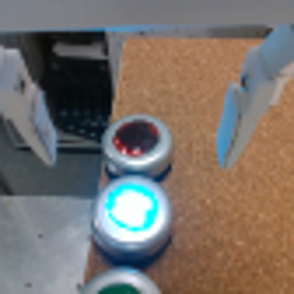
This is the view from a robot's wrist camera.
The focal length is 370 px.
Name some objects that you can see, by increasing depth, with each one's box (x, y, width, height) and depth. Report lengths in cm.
- glowing blue push button: [94, 175, 78, 84], 29.1 cm
- red push button: [112, 119, 46, 39], 33.5 cm
- black keyboard: [46, 56, 66, 88], 187.3 cm

